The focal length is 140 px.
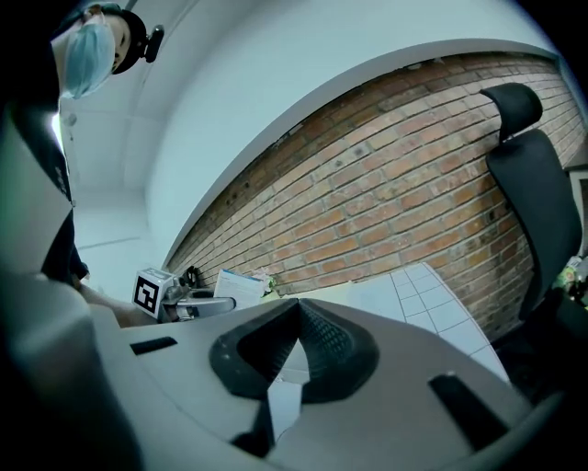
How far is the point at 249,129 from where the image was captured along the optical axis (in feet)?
1.59

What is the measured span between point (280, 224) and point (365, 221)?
367 mm

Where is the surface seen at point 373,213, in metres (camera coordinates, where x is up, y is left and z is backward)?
(0.067, -0.275, -0.454)

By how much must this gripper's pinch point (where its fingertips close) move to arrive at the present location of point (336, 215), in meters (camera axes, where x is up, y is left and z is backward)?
(0.118, -0.163, -0.412)

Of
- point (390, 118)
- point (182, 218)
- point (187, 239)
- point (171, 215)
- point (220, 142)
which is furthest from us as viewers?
point (187, 239)

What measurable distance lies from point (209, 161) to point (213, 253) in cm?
67.7

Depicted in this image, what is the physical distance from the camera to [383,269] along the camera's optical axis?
1.510 feet

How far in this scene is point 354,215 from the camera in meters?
0.49

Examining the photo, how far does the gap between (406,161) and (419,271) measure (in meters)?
0.37

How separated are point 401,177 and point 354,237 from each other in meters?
0.28

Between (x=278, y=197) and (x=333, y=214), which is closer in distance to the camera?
(x=333, y=214)

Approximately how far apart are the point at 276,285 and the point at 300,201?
1.503 ft

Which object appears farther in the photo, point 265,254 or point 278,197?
point 265,254

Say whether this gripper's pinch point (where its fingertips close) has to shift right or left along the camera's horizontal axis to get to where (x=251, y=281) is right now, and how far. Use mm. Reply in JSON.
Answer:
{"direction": "left", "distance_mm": 80}

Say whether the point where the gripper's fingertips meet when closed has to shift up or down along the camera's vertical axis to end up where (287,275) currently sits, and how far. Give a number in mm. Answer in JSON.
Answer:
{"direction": "down", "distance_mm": 161}

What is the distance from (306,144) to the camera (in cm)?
52.8

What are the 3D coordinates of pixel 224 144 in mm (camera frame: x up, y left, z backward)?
(427, 348, -567)

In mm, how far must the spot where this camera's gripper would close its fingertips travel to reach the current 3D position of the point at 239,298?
181

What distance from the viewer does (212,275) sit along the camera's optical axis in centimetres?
106.3

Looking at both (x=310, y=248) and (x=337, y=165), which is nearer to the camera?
(x=337, y=165)

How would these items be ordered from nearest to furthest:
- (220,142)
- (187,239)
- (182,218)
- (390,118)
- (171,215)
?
(390,118)
(220,142)
(182,218)
(171,215)
(187,239)

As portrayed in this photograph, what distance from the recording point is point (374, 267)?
1.561 ft

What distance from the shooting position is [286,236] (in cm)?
64.1

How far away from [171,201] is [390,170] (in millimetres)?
1613

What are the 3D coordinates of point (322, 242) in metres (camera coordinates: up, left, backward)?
(-0.040, -0.110, -0.560)

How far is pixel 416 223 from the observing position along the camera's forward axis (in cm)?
38.7

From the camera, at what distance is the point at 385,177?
1.363 ft
